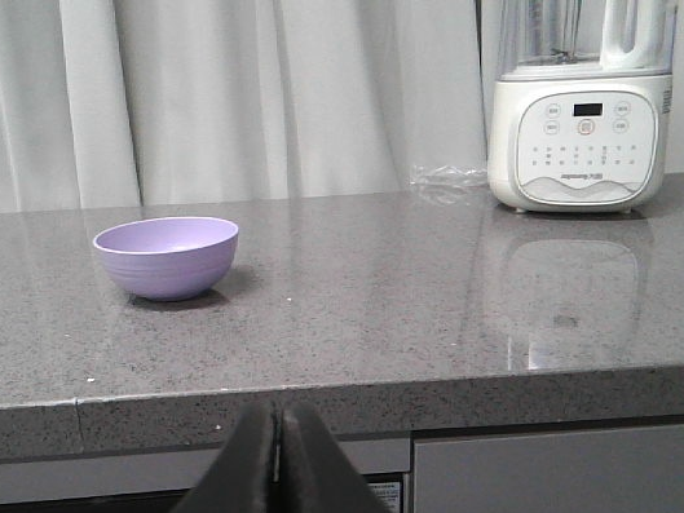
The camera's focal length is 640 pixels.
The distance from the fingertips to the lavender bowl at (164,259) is 17.0 inches.
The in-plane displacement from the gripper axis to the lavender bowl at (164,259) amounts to 3.6 inches left and 3.9 inches down.
